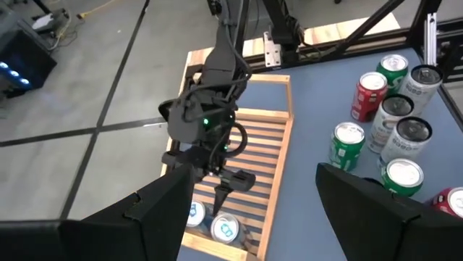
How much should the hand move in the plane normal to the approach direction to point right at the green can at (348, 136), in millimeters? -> Right 221 mm / down 113 mm.
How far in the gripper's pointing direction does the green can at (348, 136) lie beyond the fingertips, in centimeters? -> Around 34.6 cm.
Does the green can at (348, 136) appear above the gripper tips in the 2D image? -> Yes.
